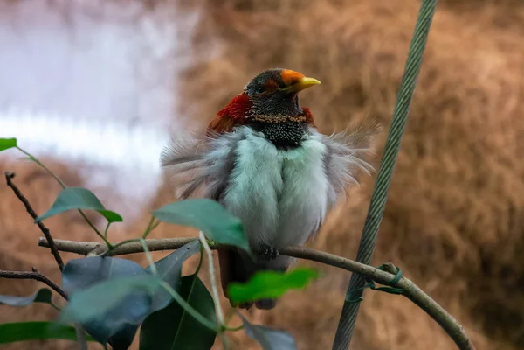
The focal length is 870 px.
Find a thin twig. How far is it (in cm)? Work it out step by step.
Pixel: (63, 187)
Edge pixels: (17, 146), (108, 245)
Span in pixels = sqrt((108 - 17)^2 + (245 - 146)^2) = 134 px
Real span: about 7.3 cm
Distance from the camera = focal length * real span / span in pixels = 870 * 7.3 / 134 = 47.4 cm
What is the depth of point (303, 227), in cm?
66.3
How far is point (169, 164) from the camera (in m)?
0.640
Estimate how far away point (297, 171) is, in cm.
63.8
